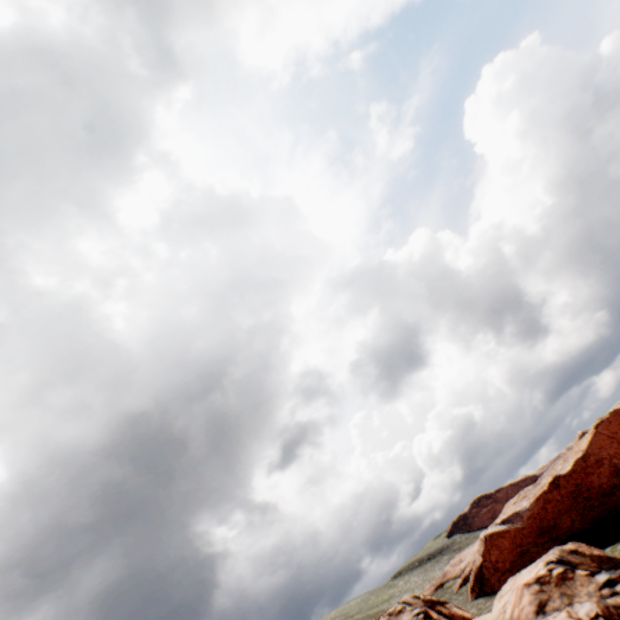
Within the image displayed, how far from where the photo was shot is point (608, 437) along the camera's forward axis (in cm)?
5300

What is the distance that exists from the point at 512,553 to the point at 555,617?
35902 mm

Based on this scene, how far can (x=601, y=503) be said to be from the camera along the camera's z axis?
50895 mm

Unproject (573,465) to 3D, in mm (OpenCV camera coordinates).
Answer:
(31943, 18922, 51662)

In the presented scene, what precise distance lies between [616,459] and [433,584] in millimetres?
33093

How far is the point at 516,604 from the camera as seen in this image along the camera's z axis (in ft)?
77.0

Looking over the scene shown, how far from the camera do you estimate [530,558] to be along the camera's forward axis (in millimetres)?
50399

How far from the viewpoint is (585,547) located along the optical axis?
140 ft

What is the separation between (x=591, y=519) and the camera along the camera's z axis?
50936 mm

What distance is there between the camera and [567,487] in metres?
51.5

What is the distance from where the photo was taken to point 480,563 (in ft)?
171

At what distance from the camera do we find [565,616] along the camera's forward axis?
62.9 ft

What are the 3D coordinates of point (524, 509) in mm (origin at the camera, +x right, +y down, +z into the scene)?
(26138, 24340, 51727)

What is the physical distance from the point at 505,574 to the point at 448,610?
13.0 m

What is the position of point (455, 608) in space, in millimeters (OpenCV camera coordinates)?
(14600, 29850, 42348)
